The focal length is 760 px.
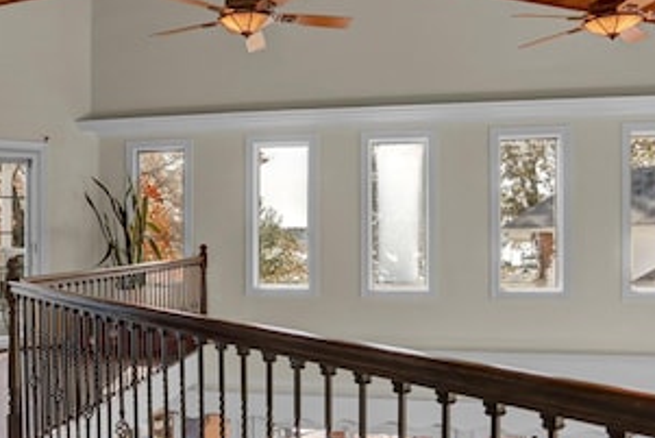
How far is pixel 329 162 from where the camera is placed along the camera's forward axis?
331 inches

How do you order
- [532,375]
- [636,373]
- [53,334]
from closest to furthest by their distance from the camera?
[532,375]
[53,334]
[636,373]

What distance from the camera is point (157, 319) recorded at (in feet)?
8.26

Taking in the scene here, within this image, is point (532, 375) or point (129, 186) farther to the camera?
point (129, 186)

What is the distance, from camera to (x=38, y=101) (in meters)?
8.09

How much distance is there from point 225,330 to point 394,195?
624 cm

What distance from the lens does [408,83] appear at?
8.36 m

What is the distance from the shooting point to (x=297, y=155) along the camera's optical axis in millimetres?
8528

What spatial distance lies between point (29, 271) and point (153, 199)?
160cm

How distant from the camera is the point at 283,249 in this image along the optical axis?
8502 millimetres

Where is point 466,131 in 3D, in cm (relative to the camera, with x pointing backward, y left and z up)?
(-823, -142, 90)

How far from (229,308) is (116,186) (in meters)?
1.92

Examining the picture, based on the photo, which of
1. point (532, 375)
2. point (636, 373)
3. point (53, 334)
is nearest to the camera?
point (532, 375)

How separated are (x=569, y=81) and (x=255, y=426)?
4.76 meters

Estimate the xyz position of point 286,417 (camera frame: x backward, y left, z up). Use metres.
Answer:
(-8.02, 0.45, -2.09)

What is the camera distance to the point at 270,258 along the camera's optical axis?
27.9 feet

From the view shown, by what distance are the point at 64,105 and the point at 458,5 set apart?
14.5ft

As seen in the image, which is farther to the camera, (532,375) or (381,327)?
(381,327)

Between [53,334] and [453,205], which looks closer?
[53,334]

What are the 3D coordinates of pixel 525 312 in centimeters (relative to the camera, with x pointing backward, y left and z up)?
(-810, -200, -97)

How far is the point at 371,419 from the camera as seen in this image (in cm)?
803

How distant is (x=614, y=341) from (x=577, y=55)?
2.90m

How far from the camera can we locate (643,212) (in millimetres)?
8086
